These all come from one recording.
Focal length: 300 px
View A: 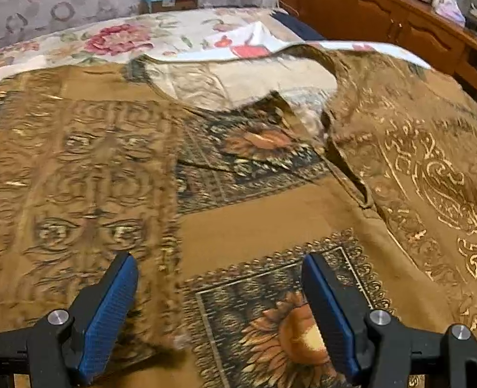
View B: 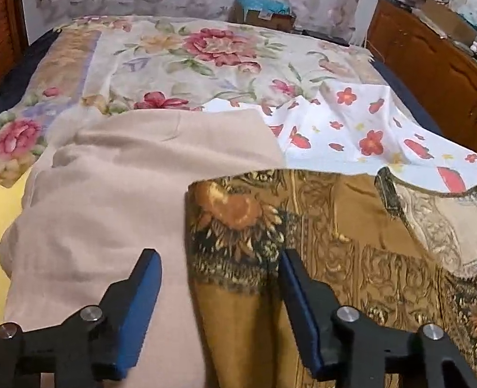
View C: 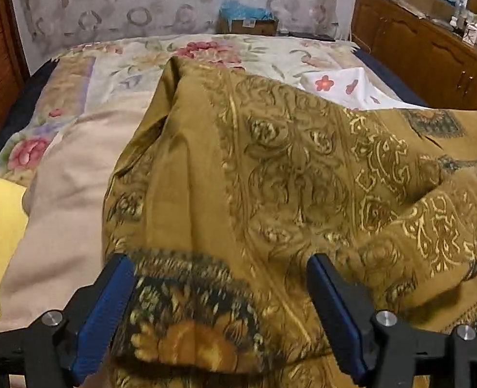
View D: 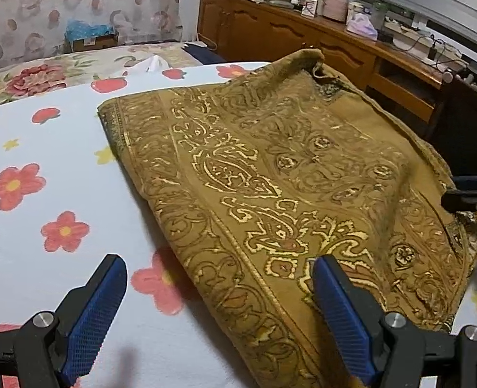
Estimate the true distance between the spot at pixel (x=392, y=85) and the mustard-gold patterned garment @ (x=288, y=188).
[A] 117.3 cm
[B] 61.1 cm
[A] 117.3 cm
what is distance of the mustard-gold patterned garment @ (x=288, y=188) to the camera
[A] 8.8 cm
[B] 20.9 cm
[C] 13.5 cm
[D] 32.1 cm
[B] 20.9 cm
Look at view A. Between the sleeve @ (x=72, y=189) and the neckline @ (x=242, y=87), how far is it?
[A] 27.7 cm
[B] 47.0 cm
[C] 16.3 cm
[C] 16.3 cm
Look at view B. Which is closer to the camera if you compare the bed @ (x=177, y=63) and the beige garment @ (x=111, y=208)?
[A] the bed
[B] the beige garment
[B] the beige garment
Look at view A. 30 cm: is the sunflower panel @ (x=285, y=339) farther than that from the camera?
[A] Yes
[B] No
[B] No
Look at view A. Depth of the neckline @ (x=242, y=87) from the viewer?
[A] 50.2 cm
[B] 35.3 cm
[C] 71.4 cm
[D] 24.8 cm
[D] 24.8 cm
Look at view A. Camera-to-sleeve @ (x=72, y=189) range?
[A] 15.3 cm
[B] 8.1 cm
[A] 15.3 cm
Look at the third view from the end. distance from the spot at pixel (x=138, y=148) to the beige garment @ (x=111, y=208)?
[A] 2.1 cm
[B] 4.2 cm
[B] 4.2 cm
